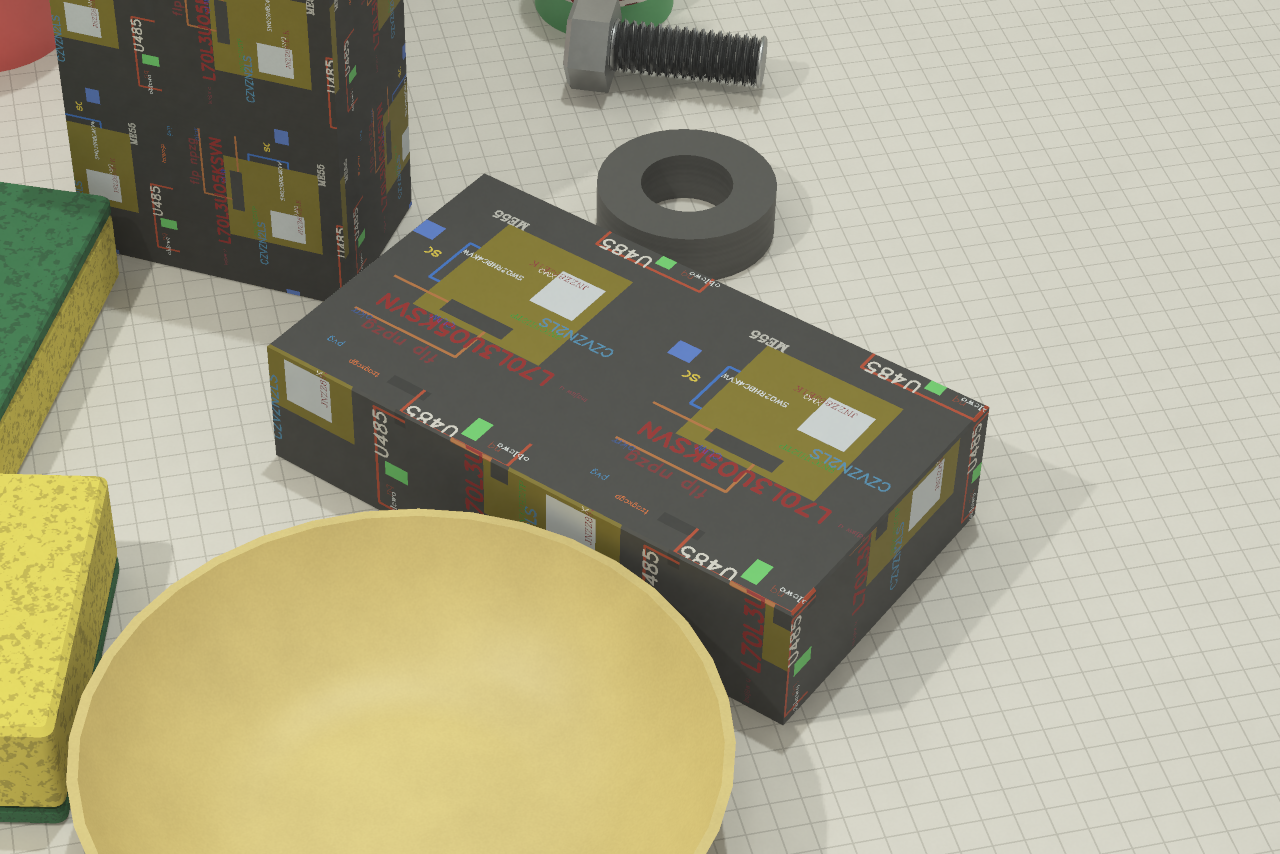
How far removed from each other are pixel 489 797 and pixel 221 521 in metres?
0.143

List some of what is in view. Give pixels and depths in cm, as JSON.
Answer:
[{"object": "bolt", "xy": [652, 50], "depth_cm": 105.9}]

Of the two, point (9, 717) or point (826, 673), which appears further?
point (826, 673)

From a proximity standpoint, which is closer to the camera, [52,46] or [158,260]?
[158,260]

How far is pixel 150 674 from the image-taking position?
815 millimetres

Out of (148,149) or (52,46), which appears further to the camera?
(52,46)

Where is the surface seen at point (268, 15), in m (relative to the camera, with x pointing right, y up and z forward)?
(-0.116, 0.128, 0.905)

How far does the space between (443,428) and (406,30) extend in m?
0.280

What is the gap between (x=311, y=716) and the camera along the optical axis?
0.836m

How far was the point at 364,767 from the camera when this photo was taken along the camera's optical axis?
82.2cm

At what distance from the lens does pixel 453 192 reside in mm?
1026

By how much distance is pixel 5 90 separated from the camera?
3.494ft

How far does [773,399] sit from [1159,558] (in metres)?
0.132

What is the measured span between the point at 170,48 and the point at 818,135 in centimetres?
25.1

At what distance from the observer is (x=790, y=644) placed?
81.9 centimetres

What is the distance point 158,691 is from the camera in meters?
0.815

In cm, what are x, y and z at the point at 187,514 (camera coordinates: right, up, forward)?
(-14.1, -2.7, 90.2)

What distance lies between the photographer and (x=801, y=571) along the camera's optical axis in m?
0.823
